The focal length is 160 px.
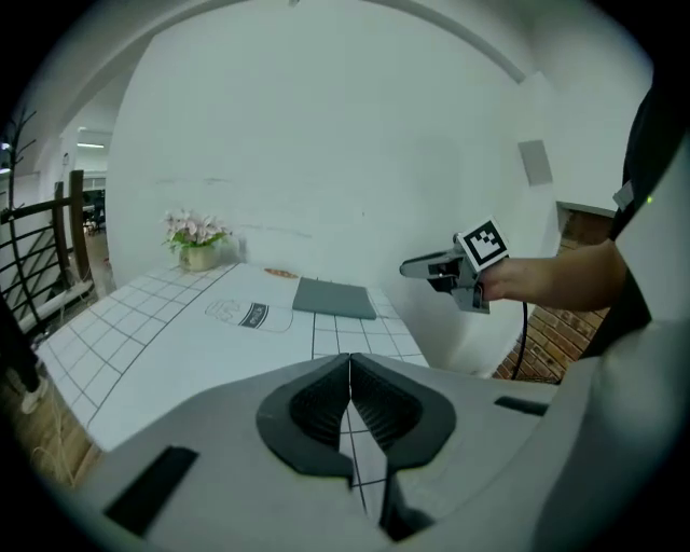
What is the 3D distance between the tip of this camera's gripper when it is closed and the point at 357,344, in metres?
0.239

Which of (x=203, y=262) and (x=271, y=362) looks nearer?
(x=271, y=362)

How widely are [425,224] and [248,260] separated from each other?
0.700 m

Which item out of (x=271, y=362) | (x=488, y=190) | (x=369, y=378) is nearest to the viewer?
(x=369, y=378)

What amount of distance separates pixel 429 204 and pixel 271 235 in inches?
23.92

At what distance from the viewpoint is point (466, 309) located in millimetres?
256

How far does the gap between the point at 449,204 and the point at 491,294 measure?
49.4 cm

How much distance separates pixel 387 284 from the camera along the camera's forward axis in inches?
25.65

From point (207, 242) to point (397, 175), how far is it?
672 mm

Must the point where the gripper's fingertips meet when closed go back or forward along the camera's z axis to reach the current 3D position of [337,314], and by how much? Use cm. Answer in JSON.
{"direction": "forward", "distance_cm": 29.7}

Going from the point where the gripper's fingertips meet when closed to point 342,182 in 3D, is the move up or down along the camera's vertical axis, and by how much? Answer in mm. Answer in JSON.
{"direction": "up", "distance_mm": 368}

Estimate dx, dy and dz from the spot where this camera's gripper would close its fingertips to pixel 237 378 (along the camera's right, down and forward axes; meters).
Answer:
(-0.169, 0.103, 0.081)

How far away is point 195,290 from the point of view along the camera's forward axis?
33.7cm

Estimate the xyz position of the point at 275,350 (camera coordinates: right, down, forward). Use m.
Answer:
(-0.127, 0.138, 0.263)

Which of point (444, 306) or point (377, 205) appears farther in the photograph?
point (444, 306)

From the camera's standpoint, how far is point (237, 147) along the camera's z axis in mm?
430

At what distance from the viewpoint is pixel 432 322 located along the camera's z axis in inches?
29.21

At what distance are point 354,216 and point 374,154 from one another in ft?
0.760

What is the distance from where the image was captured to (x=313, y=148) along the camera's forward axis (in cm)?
46.5

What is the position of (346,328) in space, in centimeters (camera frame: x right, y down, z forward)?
(0.1, 12.6, 36.9)

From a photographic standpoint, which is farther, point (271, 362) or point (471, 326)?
point (471, 326)

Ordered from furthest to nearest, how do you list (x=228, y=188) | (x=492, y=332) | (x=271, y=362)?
(x=492, y=332) → (x=228, y=188) → (x=271, y=362)

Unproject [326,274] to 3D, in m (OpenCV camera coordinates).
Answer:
(-0.077, 0.000, 0.618)

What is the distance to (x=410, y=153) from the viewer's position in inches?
19.20

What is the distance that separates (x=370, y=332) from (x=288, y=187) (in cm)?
52.7

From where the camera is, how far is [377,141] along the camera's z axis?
0.469 metres

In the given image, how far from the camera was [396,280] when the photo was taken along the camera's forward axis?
65.0cm
